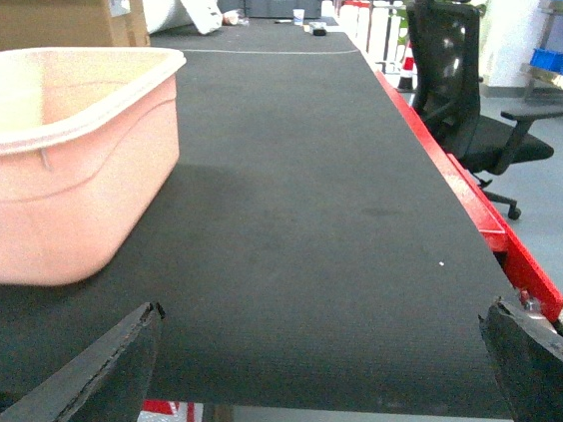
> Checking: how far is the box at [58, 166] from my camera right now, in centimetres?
27.1 centimetres
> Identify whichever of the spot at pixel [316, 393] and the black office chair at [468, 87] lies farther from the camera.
the black office chair at [468, 87]
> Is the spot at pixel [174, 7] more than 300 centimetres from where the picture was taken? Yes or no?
no
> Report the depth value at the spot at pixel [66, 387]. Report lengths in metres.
0.072 metres
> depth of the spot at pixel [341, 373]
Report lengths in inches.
11.3 inches
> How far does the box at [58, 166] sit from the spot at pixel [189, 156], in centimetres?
34.0 centimetres
